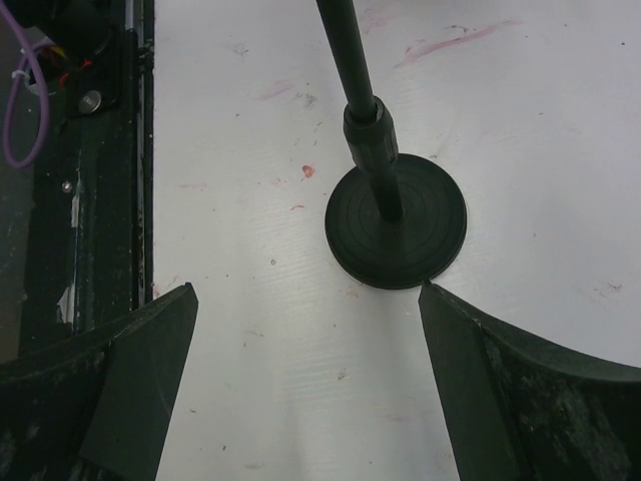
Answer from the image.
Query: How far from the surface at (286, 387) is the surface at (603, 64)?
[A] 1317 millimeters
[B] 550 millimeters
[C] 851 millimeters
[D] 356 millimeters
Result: D
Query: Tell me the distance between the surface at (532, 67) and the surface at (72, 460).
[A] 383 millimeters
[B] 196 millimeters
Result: A
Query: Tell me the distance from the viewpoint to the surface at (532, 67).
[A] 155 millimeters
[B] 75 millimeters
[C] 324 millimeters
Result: C
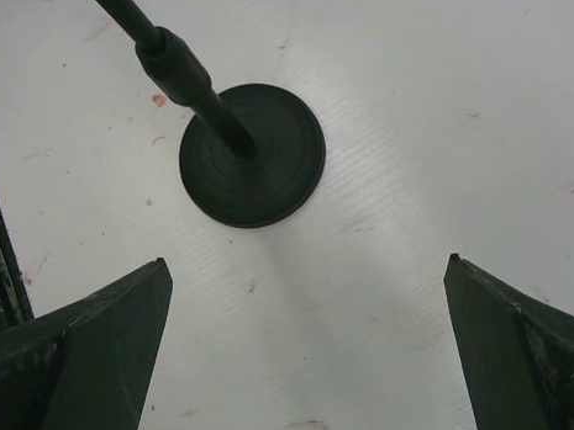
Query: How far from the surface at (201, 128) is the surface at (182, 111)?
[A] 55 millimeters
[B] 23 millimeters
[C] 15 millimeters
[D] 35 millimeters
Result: D
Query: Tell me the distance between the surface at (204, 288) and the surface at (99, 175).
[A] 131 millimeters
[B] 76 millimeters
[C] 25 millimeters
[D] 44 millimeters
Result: A
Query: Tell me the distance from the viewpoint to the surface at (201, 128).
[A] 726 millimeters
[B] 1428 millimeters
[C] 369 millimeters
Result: C
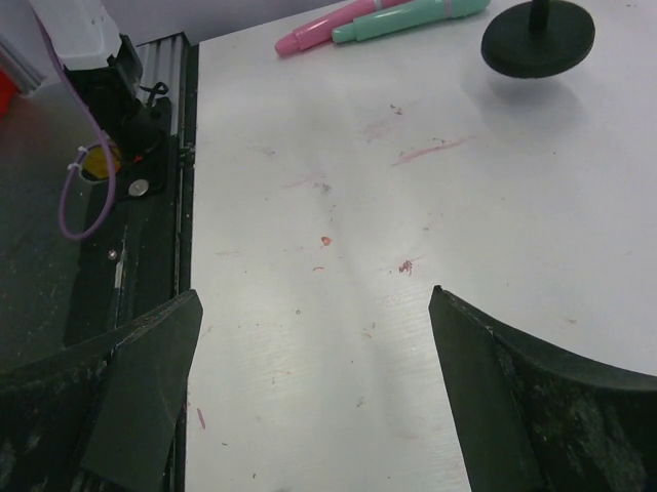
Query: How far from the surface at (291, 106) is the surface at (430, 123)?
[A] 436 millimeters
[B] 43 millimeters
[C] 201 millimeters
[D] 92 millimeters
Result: C
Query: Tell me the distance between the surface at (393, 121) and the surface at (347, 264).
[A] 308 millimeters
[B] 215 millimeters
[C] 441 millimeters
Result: B
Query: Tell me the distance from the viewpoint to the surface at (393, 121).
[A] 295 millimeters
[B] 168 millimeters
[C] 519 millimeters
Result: C
